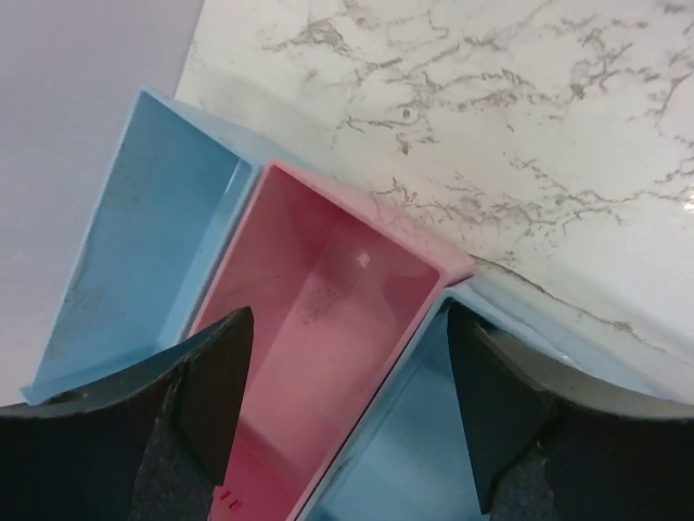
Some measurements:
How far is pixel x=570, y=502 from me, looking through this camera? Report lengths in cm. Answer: about 6.9 centimeters
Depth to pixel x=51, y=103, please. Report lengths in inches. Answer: about 8.0 inches
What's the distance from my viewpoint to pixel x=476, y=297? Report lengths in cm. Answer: about 13.1 centimeters
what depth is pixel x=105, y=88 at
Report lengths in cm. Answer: about 22.2 centimeters
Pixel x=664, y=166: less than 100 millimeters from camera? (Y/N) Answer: N
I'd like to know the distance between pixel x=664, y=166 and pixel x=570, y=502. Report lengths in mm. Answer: about 145 millimeters
